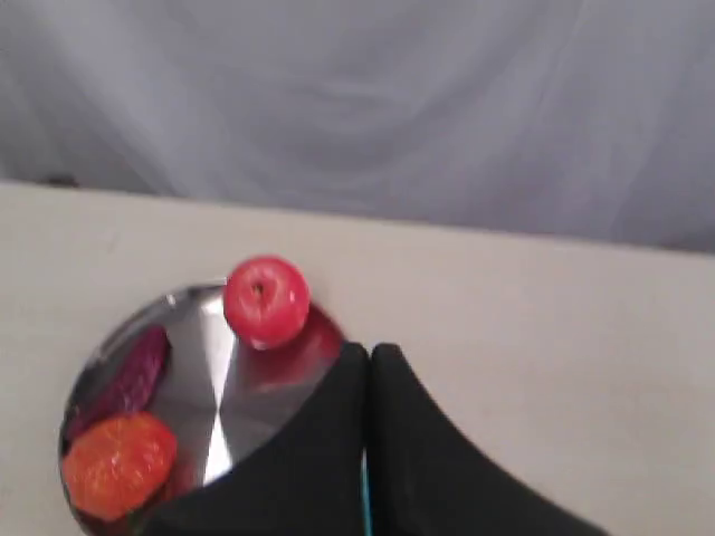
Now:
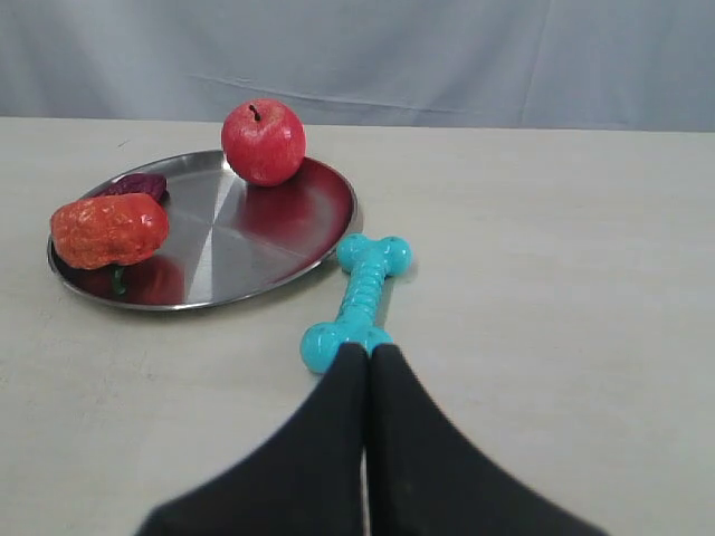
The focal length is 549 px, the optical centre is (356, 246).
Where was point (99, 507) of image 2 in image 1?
out of view
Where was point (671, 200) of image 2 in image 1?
[671, 385]
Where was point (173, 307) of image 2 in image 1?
out of view
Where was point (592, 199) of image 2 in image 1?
[595, 378]
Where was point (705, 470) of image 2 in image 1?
out of view
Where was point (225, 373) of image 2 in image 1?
out of view
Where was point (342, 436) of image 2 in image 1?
on the gripper
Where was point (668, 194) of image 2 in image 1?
[669, 374]
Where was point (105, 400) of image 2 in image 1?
out of view
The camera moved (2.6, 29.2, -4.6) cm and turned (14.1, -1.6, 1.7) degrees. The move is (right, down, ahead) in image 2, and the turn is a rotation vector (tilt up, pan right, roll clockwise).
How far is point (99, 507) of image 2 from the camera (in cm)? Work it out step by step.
In image 1: out of view, so can't triangulate
Depth by eye ≈ 29.1 cm
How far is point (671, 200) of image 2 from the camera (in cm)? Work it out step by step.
In image 1: (671, 385)
Lens distortion: small
Corrected for the turn = (671, 385) rotated by (-14.1, 1.6, -1.7) degrees = (731, 535)
Parallax in y = 535 − 200 = 335 px
Pixels from centre = 535 − 246 = 289 px
Depth = (focal length × move down − pixels from centre × move ahead) ÷ parallax = (549 × 29.2 − 289 × (-4.6)) ÷ 335 = (16030.8 − (-1329.4)) ÷ 335 = 17360.2 ÷ 335 = 51.8 cm
